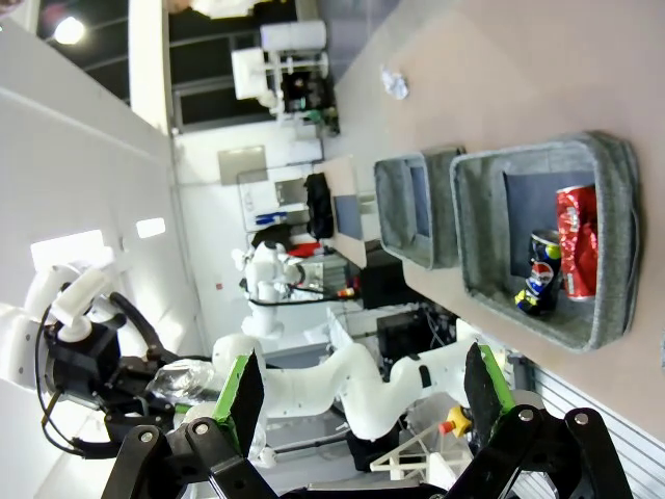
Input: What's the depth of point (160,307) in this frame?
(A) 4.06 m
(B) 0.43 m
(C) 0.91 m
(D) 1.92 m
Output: (A) 4.06 m
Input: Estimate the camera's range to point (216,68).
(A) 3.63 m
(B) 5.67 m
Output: (B) 5.67 m
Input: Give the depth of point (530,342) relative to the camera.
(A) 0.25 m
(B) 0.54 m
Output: (B) 0.54 m
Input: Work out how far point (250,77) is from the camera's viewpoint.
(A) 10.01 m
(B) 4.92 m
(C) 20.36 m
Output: (B) 4.92 m
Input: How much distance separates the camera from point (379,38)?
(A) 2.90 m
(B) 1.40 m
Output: (A) 2.90 m
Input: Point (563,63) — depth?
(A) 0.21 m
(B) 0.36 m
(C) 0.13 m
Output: (B) 0.36 m
